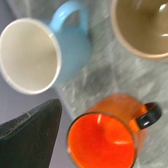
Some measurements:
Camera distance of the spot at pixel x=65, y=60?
271 mm.
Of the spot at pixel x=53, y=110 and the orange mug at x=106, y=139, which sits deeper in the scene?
The orange mug at x=106, y=139.
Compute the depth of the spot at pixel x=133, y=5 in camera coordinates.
259 mm.
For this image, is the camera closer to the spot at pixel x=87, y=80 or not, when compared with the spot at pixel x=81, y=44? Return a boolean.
False
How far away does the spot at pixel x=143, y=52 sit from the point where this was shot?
234 mm.
